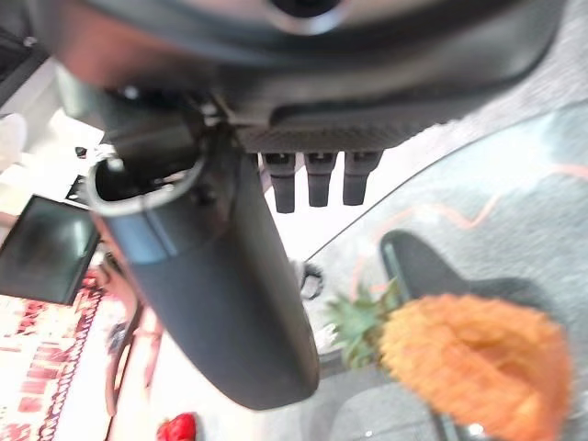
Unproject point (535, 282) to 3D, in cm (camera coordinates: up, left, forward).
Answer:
(-3.7, -16.6, 18.9)

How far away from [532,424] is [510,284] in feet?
0.319

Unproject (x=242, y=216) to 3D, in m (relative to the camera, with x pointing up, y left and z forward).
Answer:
(0.003, 0.011, 0.059)

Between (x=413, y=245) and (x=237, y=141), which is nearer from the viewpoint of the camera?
(x=237, y=141)

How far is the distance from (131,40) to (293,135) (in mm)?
37

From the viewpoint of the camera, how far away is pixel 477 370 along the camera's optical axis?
0.153m

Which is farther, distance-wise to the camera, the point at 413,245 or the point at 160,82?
the point at 413,245

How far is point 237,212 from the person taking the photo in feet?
0.191

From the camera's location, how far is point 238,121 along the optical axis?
0.184ft

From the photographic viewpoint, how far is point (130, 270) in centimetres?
5.8

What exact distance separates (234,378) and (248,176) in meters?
0.056

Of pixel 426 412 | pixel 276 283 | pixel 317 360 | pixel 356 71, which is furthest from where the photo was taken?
pixel 426 412

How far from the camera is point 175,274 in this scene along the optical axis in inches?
2.24

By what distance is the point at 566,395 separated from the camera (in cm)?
15.2

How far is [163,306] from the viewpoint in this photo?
0.062 meters

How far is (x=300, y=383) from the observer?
0.090 metres

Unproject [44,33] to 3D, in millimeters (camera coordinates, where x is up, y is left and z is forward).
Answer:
(29, 38, 40)

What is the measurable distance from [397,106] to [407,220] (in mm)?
265

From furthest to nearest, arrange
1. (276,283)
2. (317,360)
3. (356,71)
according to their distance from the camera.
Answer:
1. (317,360)
2. (276,283)
3. (356,71)

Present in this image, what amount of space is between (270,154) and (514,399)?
171 millimetres

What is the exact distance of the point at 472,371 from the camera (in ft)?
0.506

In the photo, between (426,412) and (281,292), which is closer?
(281,292)

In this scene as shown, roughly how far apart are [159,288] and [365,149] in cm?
6.3
